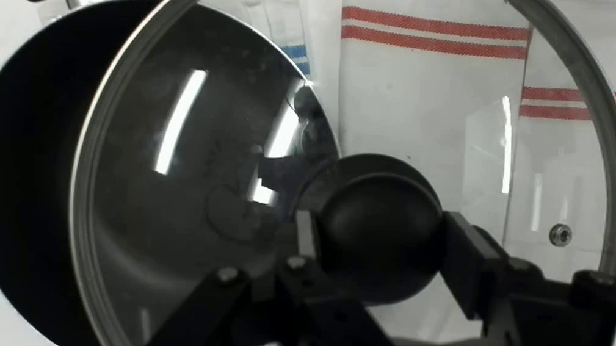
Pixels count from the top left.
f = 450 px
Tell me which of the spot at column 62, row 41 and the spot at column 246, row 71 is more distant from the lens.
spot at column 62, row 41
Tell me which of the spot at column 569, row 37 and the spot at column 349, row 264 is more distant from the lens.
spot at column 569, row 37
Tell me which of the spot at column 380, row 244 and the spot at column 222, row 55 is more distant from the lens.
spot at column 222, row 55
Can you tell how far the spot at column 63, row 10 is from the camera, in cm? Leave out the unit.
38.4
